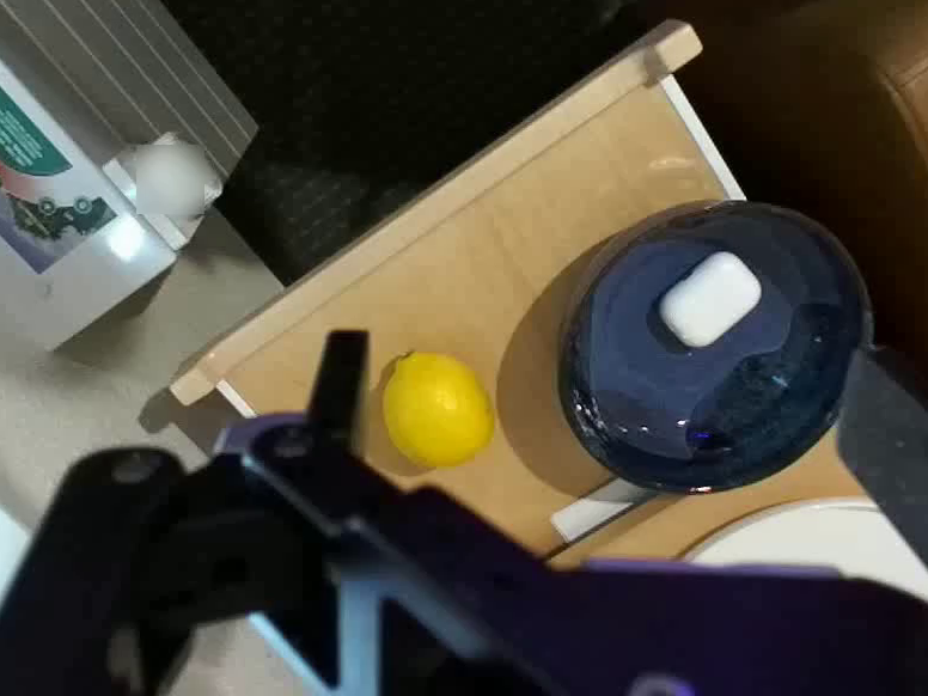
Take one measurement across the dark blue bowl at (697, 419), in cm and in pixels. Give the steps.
Actual size ≈ 18.3 cm
Edge pixels: (645, 485), (773, 207)
Size in pixels = √((773 - 645)² + (485 - 207)²) = 306 px
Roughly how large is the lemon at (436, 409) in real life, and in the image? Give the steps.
Actual size ≈ 7.5 cm
Edge pixels: (417, 352), (455, 464)
Size in pixels = √((455 - 417)² + (464 - 352)²) = 118 px
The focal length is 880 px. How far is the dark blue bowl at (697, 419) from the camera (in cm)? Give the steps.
Distance from the camera = focal length · actual size / size in pixels = 880 · 18.3 / 306 = 52.6 cm
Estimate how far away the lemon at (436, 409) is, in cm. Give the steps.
Distance from the camera = focal length · actual size / size in pixels = 880 · 7.5 / 118 = 55.9 cm
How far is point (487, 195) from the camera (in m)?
0.544
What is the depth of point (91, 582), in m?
0.088
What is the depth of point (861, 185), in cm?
63.2
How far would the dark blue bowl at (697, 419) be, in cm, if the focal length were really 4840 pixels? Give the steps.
Distance from the camera = focal length · actual size / size in pixels = 4840 · 18.3 / 306 = 289.5 cm
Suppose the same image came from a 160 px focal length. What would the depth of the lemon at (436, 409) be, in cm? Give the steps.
Distance from the camera = focal length · actual size / size in pixels = 160 · 7.5 / 118 = 10.2 cm
